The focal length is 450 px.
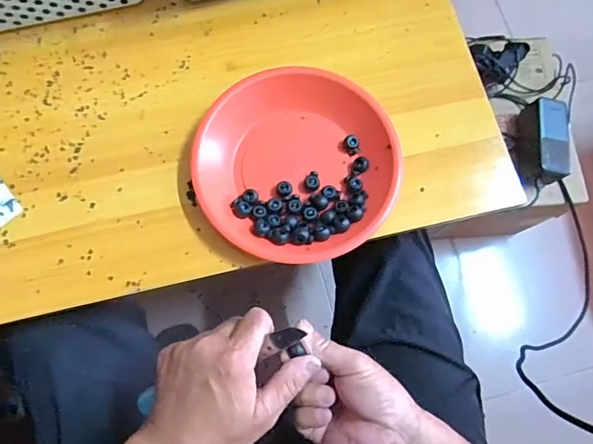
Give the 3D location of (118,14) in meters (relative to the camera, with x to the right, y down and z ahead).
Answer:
(-0.195, -0.228, 0.496)

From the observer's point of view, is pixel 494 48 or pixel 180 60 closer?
pixel 180 60

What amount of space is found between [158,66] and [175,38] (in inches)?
1.48

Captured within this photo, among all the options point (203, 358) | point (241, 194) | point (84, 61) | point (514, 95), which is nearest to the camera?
point (203, 358)

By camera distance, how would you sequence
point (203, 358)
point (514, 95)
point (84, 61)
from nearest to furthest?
point (203, 358), point (84, 61), point (514, 95)

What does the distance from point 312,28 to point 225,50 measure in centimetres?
9.9

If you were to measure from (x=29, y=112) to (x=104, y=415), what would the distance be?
1.023 ft

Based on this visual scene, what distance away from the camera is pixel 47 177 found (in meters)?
0.448

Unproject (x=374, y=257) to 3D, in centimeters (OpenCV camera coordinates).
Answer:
(8.8, 4.0, 51.2)

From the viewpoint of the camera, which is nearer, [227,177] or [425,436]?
[425,436]

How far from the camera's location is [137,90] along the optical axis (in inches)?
18.68

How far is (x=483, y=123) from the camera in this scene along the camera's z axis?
46.9 centimetres

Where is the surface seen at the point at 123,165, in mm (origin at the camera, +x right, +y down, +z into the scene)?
(-173, -57, 453)

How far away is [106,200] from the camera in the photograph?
0.442m

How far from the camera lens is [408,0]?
1.700 feet

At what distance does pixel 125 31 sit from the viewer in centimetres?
49.3

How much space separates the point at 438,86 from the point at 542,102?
344mm

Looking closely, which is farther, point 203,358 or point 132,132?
point 132,132

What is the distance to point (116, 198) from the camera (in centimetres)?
44.3

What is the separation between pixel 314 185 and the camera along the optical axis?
1.445 ft

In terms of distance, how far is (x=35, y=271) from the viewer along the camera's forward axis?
0.423 meters

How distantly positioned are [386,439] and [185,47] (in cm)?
42.7

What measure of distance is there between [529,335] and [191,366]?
859mm
